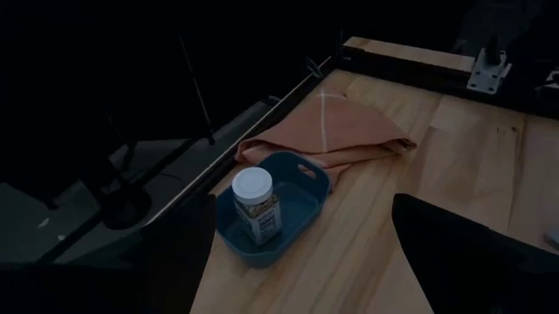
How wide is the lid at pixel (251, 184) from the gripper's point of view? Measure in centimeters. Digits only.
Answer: 4.3
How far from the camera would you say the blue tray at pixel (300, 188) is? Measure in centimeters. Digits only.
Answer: 43.1
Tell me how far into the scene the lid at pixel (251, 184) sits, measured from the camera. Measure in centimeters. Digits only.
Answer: 31.2
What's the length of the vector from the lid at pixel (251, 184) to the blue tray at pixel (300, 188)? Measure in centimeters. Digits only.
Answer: 13.5
